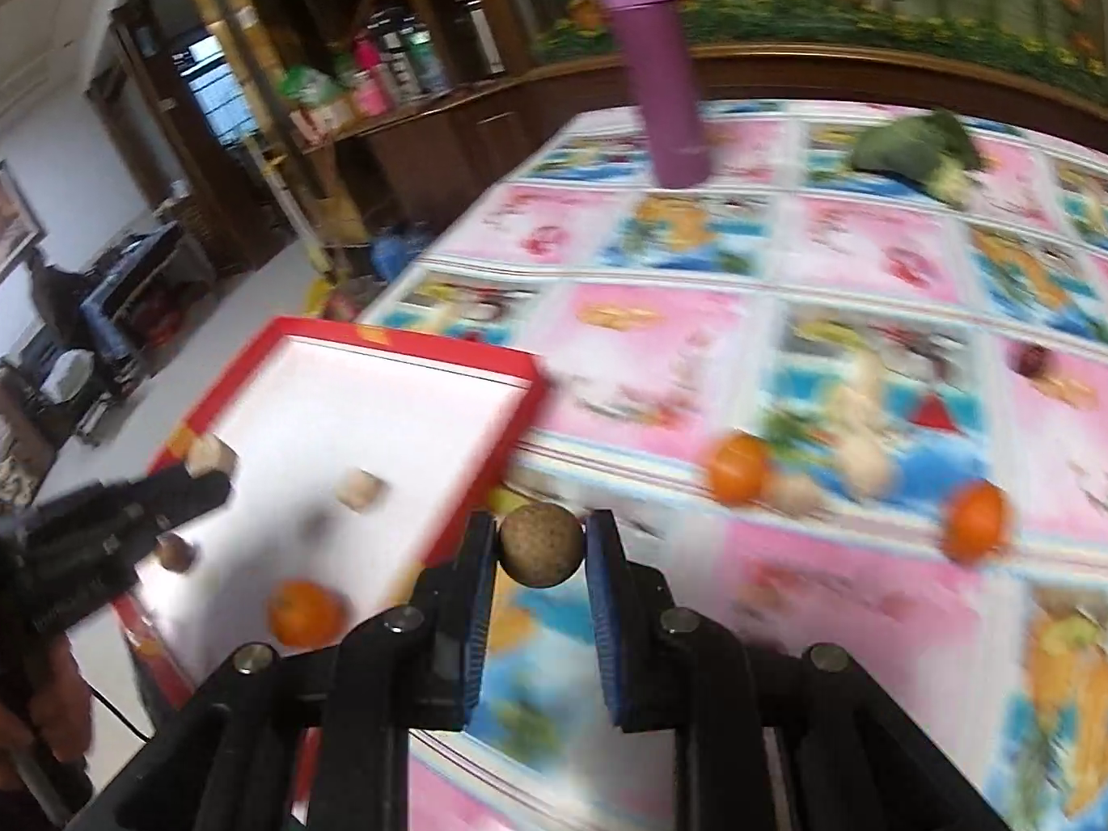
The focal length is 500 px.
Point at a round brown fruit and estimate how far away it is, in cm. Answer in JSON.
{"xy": [541, 546], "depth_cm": 11.4}
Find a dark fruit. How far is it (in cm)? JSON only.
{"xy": [175, 554], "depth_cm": 24.6}
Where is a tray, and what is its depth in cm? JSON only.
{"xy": [414, 356], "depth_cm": 31.7}
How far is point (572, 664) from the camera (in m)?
0.17
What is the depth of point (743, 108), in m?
0.45
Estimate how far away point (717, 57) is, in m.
0.94
